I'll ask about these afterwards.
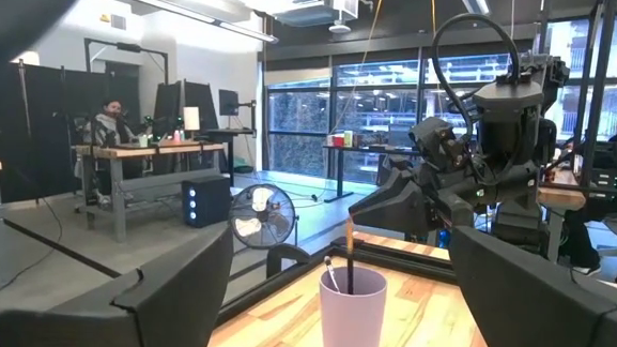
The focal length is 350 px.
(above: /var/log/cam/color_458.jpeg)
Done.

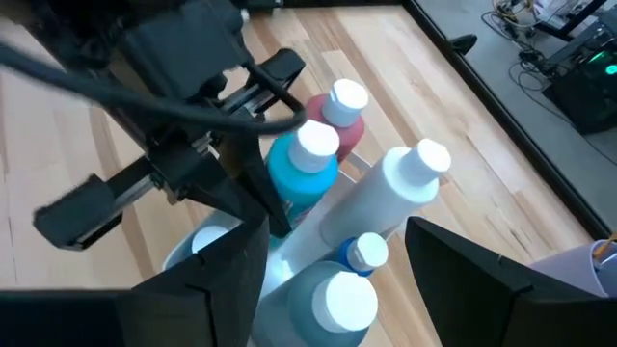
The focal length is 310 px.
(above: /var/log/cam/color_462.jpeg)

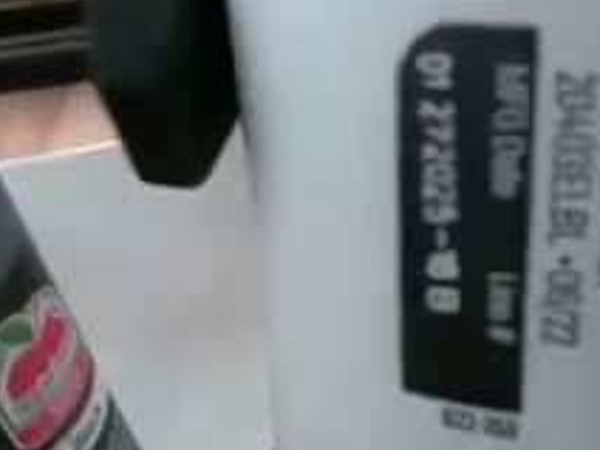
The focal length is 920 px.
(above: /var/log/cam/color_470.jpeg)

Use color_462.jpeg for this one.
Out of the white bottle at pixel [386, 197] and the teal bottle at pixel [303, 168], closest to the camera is the teal bottle.
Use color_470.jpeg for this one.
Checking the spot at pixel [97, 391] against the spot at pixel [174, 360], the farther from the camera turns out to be the spot at pixel [174, 360].
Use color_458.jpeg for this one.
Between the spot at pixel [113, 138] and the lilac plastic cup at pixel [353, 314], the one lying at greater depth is the spot at pixel [113, 138].
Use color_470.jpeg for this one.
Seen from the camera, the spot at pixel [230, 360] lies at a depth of 1 foot.
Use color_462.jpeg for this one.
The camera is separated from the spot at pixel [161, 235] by 1 foot.
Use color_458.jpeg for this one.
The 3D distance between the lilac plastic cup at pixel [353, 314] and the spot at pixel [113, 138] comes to 12 feet.
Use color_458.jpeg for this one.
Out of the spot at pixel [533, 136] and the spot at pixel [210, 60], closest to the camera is the spot at pixel [533, 136].
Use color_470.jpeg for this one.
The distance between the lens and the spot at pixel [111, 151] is 1 foot.
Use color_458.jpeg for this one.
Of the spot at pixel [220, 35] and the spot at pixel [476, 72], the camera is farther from the spot at pixel [220, 35].
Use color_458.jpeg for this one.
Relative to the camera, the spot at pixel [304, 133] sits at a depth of 18 feet.
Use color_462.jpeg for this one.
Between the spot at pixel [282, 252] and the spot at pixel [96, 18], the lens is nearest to the spot at pixel [96, 18].
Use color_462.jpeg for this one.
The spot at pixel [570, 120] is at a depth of 8 feet.
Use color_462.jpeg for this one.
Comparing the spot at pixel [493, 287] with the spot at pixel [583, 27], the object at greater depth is the spot at pixel [583, 27].
